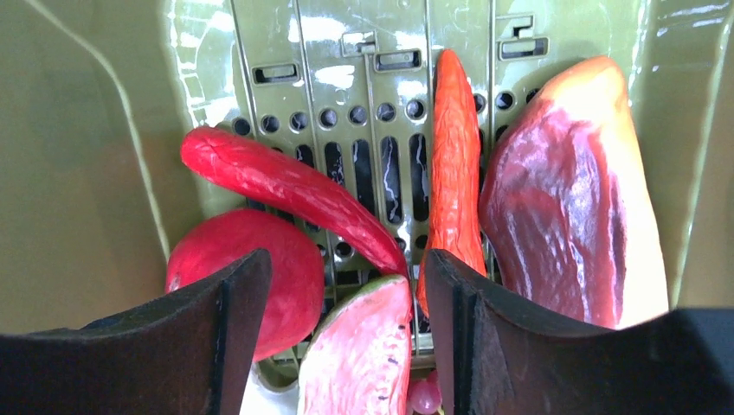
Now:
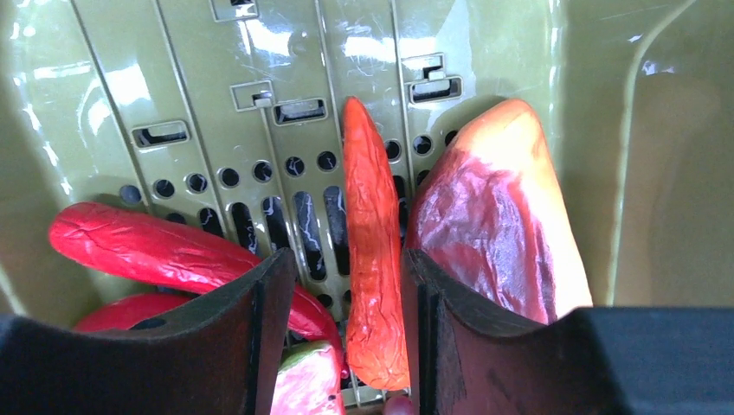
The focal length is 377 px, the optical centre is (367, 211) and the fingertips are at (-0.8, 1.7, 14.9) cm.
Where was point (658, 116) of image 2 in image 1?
out of view
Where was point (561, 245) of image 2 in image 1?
[635, 200]
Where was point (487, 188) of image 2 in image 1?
[568, 137]
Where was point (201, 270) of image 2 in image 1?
[302, 190]
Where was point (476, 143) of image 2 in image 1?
[562, 92]
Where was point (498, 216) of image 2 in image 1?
[575, 166]
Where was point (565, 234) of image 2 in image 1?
[640, 191]
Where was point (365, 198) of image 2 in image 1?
[453, 139]
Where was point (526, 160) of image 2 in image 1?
[608, 113]
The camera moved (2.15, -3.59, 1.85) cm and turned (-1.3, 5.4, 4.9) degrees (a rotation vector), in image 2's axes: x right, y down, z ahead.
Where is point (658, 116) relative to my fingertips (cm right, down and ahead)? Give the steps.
Same point in image 1: out of view, so can't triangulate
Estimated depth ≈ 13.5 cm
Right of the camera ≈ 10.6 cm
Down from the camera ≈ -3.5 cm
Offset = (right, down, depth) − fingertips = (10.6, -3.5, 13.5) − (-0.8, 1.7, 14.9) = (11.4, -5.2, -1.4) cm
Would closing now pinch that exact spot? no
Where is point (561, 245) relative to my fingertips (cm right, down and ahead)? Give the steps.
Same point in image 1: (635, 200)
Lens distortion: small
Corrected for the turn = (635, 200) rotated by (1.3, -5.4, -4.9) degrees = (583, 172)
Shift in y = 172 − 245 = -73 px
Pixels from centre = 172 − 211 = -39 px
Depth = (focal length × move down − pixels from centre × move ahead) ÷ shift = (377 × (-3.59) − (-39) × 1.85) ÷ (-73) = (-1353.43 − (-72.15)) ÷ (-73) = -1281.28 ÷ (-73) = 17.6 cm
Right of the camera = (x − centre x) × depth ÷ focal length = (561 − 367) × 17.6 ÷ 377 = 9.1 cm
Down from the camera = (y − centre y) × depth ÷ focal length = (245 − 211) × 17.6 ÷ 377 = 1.6 cm
Offset = (right, down, depth) − fingertips = (9.1, 1.6, 17.6) − (-0.8, 1.7, 14.9) = (9.9, -0.1, 2.7) cm
Would closing now pinch that exact spot? no
